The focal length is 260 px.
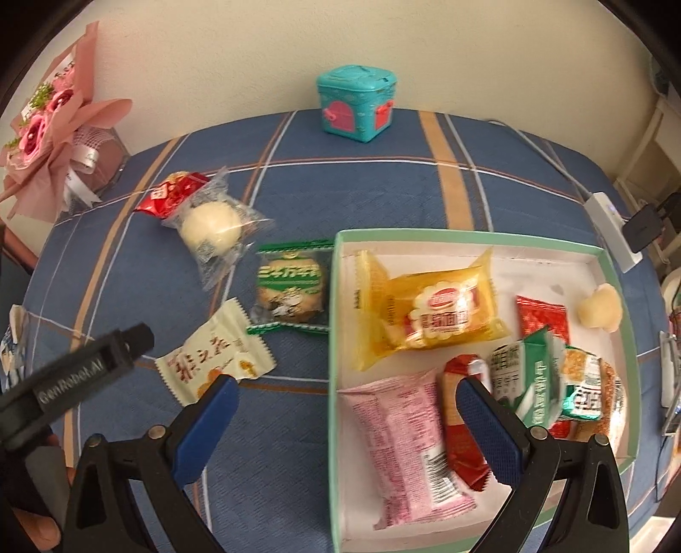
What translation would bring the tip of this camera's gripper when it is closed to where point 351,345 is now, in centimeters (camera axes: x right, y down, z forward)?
(0.3, -0.6, 4.4)

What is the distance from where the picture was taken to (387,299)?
14.5 centimetres

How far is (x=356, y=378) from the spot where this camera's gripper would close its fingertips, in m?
0.044

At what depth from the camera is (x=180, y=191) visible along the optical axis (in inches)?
8.20

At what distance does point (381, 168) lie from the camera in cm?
25.2

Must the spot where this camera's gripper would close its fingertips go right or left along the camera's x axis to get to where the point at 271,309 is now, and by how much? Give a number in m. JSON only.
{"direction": "left", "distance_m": 0.052}

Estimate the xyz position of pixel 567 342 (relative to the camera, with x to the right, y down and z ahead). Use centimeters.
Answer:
(18.9, 3.7, 16.1)

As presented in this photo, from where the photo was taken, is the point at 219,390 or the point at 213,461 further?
the point at 213,461

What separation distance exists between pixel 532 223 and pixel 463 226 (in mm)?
91

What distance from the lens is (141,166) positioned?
31.9cm

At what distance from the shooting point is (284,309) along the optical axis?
0.576 feet

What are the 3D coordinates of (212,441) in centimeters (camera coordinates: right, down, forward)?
(-4.7, 5.1, 7.5)

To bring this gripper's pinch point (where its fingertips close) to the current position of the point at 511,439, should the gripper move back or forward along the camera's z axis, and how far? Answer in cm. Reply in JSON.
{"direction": "back", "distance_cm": 6.9}

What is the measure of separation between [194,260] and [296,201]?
0.381 ft

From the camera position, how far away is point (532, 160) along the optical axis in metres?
0.269

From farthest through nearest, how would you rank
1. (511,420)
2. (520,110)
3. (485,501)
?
1. (520,110)
2. (485,501)
3. (511,420)

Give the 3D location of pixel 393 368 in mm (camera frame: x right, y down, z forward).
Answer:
(33, 47, 171)

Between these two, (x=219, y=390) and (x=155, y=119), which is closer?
(x=219, y=390)

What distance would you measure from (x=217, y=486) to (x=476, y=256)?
0.284m

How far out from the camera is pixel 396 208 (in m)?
0.229

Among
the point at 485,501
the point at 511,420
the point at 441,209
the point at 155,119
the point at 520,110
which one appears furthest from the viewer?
the point at 155,119

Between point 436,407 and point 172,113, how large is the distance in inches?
21.90

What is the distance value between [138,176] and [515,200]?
556 mm

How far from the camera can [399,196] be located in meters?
0.234

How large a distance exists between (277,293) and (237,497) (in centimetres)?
15.9

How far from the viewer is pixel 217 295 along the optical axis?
0.677 feet

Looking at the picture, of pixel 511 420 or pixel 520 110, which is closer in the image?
pixel 511 420
